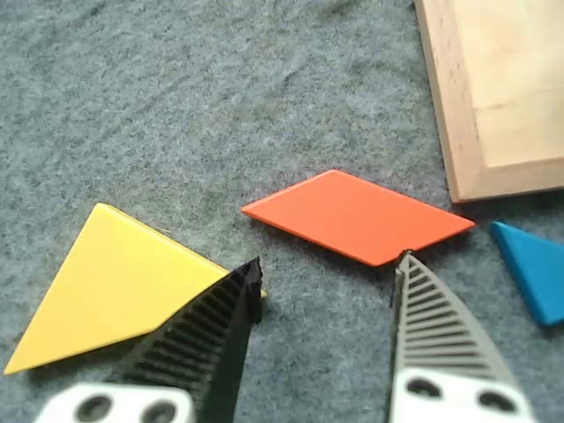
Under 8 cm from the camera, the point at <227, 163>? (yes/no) no
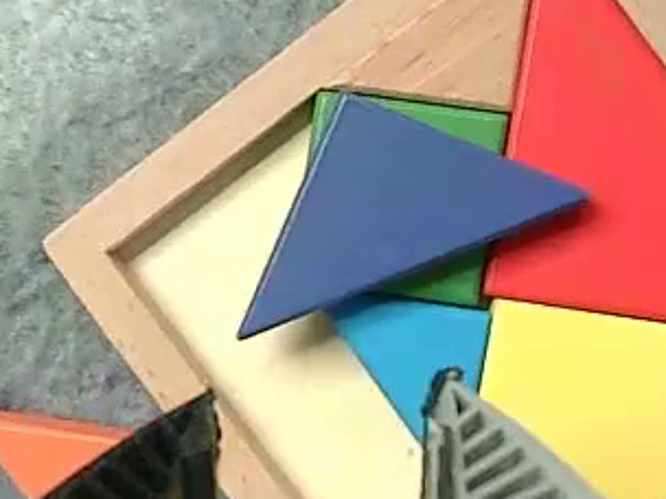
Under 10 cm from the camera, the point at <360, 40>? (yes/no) no
